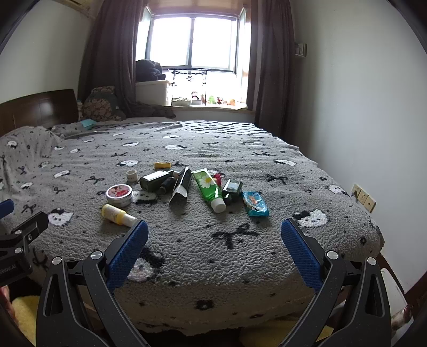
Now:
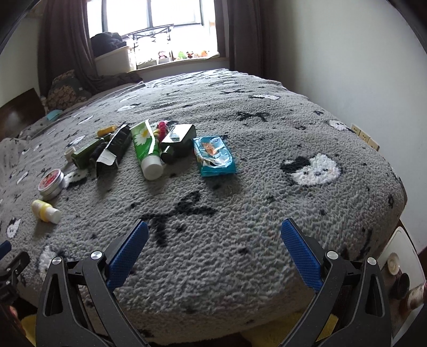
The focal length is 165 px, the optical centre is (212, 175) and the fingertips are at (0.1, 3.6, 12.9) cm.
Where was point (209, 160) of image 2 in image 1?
[254, 206]
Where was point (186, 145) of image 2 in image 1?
[237, 195]
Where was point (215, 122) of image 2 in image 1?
[251, 180]
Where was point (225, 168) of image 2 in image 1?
[263, 212]
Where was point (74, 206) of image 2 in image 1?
[150, 218]
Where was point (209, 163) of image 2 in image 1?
[254, 209]
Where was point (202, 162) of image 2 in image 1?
[251, 207]
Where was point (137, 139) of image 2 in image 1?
[201, 182]
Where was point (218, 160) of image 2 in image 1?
[259, 207]
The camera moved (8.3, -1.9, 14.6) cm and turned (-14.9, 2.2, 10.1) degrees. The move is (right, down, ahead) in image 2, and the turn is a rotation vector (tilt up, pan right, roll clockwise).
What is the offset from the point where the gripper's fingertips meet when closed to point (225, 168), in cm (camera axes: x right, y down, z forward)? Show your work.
In image 1: (263, 212)
Lens distortion: too large to triangulate
Estimated depth ≈ 19.4 cm
Right of the camera = (x − centre x) × depth ÷ focal length = (225 − 212) × 19.4 ÷ 165 = 1.5 cm
Down from the camera = (y − centre y) × depth ÷ focal length = (168 − 175) × 19.4 ÷ 165 = -0.8 cm
From the fingertips = (right, down, depth) − fingertips = (1.5, -0.8, 19.4) − (0.1, 3.6, 12.9) = (1.4, -4.4, 6.5) cm
Is that point where the fingertips would close? no
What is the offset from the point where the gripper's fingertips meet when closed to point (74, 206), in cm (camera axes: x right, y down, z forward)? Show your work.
In image 1: (150, 218)
Lens distortion: too large to triangulate
Estimated depth ≈ 18.4 cm
Right of the camera ≈ -21.4 cm
Down from the camera ≈ 4.7 cm
From the fingertips = (right, down, depth) − fingertips = (-21.4, 4.7, 18.4) − (0.1, 3.6, 12.9) = (-21.5, 1.1, 5.5) cm
Is that point where the fingertips would close? no
